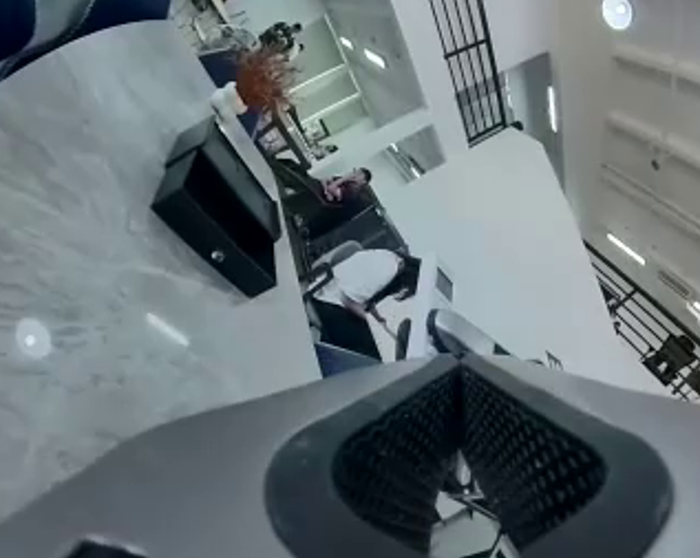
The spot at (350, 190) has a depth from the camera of 3744 mm.
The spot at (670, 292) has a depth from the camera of 4709 mm.
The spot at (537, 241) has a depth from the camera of 3423 mm.
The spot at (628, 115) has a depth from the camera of 3846 mm.
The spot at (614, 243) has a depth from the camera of 5621 mm.
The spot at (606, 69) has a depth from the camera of 3578 mm.
